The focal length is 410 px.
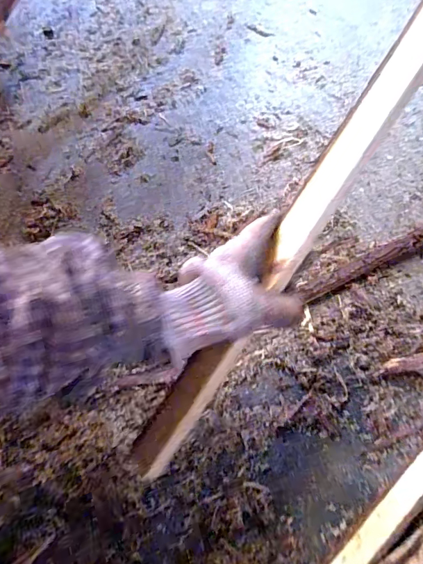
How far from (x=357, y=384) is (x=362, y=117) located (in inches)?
10.30

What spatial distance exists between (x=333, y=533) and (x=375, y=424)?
10.8cm

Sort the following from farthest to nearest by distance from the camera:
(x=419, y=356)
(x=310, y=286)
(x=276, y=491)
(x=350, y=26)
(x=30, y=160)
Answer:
(x=350, y=26), (x=30, y=160), (x=310, y=286), (x=419, y=356), (x=276, y=491)

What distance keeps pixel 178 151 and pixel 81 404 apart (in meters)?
0.368

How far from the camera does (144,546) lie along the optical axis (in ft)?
1.177

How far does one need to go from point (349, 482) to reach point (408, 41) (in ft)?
1.303

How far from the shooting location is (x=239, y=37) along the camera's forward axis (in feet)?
2.434

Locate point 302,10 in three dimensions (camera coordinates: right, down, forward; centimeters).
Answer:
(18.0, -53.4, 79.6)

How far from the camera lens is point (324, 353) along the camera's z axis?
442 millimetres

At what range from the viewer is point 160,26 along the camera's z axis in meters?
0.758

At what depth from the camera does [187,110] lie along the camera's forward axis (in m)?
0.636

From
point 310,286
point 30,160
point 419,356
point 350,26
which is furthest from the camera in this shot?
point 350,26

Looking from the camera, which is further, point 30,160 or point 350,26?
point 350,26

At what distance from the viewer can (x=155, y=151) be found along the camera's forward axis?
0.590m

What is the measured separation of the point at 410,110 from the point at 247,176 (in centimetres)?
30.1

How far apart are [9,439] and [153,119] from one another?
469 millimetres

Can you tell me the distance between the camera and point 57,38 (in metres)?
0.733

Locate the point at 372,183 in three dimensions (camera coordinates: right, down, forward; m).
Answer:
(0.226, -0.138, 0.562)

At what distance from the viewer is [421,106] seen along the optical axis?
636 millimetres

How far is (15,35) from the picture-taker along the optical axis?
74.3 cm

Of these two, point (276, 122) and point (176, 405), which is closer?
point (176, 405)

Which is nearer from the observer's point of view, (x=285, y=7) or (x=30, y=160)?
(x=30, y=160)

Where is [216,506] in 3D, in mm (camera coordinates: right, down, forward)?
(5, 201, 366)
